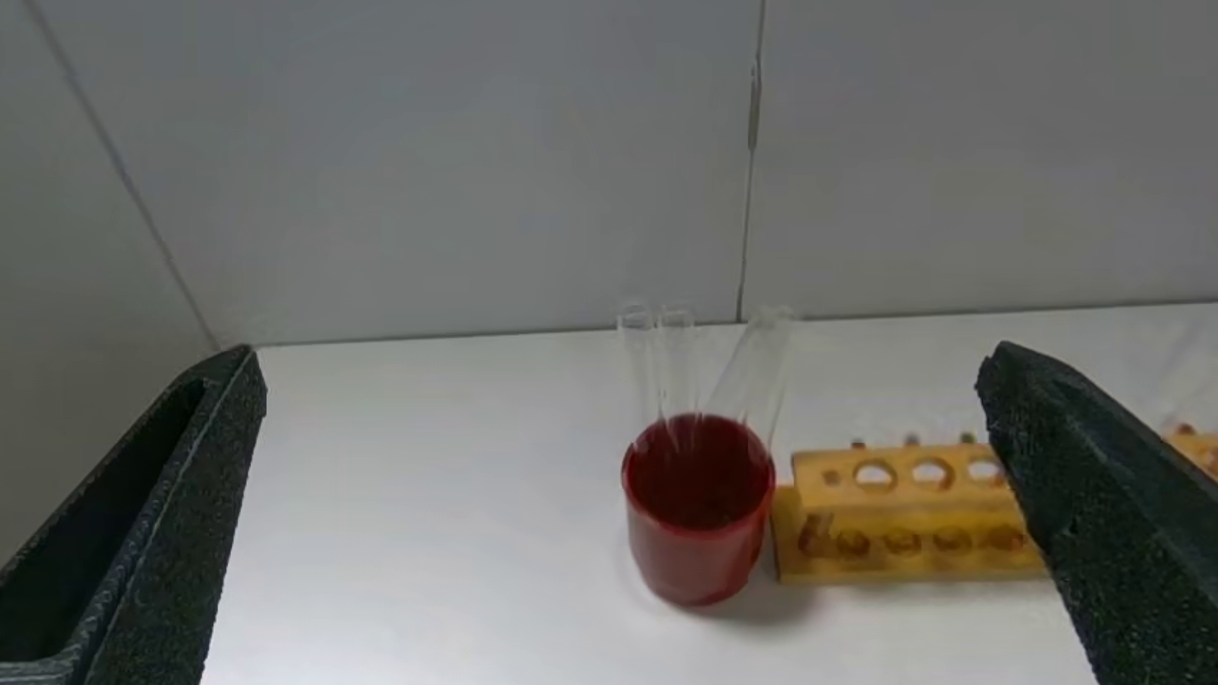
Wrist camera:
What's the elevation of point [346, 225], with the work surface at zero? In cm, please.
10.9 cm
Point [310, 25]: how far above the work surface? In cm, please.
25.2 cm
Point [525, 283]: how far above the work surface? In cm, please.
5.0 cm
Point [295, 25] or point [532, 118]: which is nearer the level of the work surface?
Point [532, 118]
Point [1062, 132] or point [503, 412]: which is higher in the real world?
Point [1062, 132]
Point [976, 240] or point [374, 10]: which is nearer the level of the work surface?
Point [976, 240]
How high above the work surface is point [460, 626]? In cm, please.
0.0 cm
